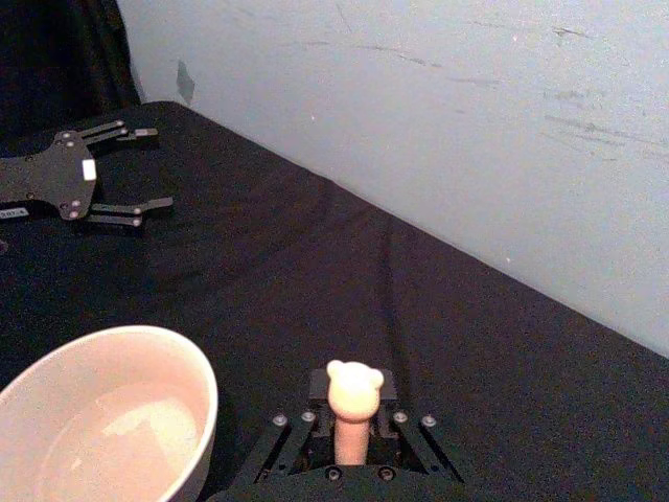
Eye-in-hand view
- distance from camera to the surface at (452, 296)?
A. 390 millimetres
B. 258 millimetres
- A
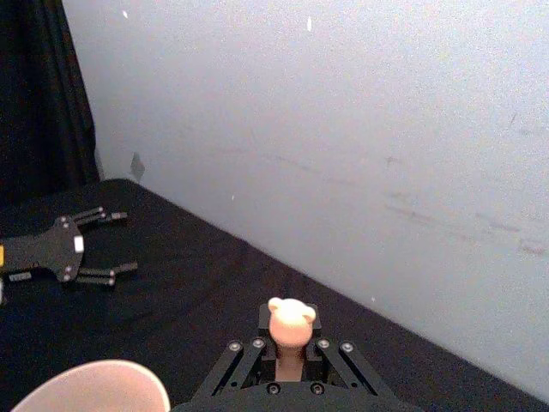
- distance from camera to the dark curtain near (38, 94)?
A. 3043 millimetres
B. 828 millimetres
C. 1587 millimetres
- B
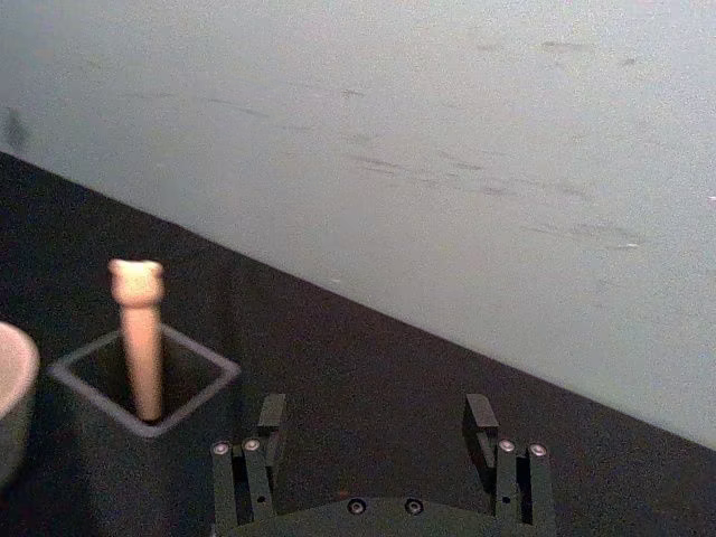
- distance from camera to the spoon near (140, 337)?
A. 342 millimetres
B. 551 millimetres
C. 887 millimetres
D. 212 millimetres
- D
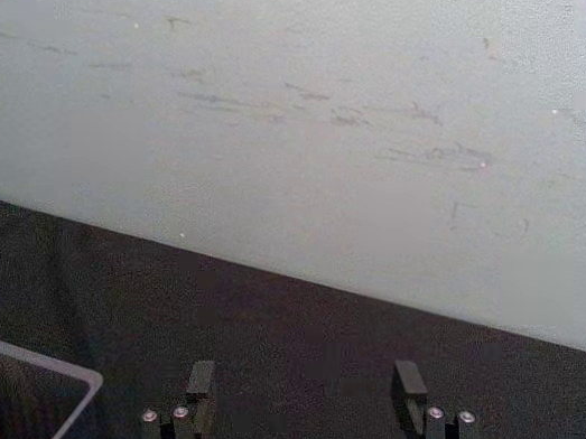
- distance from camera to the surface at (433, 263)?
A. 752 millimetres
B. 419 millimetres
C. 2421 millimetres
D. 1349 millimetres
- B
